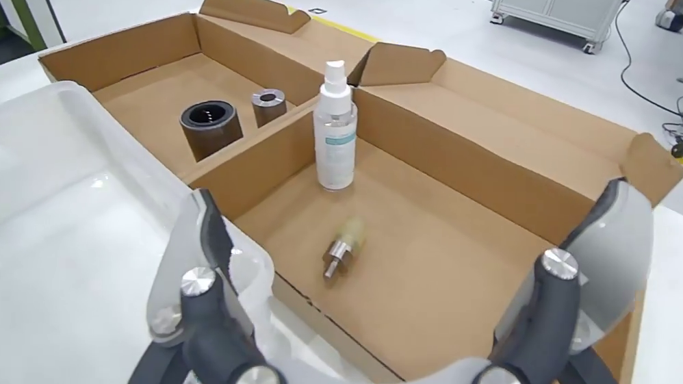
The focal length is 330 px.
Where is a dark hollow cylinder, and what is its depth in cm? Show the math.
Position in the image: (211, 128)
Endpoints: (186, 137), (237, 115)
Span in the image = sqrt((237 - 186)^2 + (137 - 115)^2) = 56 px
Real span ≈ 5.0 cm
Distance = focal length * real span / span in the image = 330 * 5.0 / 56 = 29.5 cm
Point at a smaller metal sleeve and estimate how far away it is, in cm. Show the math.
Position in the image: (269, 106)
Endpoints: (253, 110), (286, 103)
Span in the image = sqrt((286 - 253)^2 + (110 - 103)^2) = 34 px
Real span ≈ 3.6 cm
Distance = focal length * real span / span in the image = 330 * 3.6 / 34 = 34.9 cm
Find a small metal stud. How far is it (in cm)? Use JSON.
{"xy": [341, 250], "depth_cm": 27.8}
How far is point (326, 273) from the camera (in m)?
0.27
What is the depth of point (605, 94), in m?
2.04
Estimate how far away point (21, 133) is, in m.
0.28
